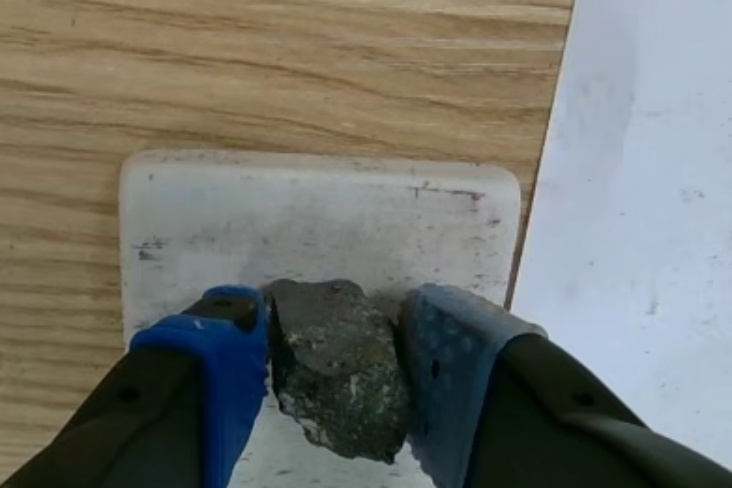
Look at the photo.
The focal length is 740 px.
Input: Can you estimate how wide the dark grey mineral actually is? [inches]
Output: About 0.9 in across.
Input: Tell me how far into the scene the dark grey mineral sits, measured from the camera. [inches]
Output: Roughly 4.8 in from the viewpoint.
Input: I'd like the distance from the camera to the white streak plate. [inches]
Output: About 4.4 in.
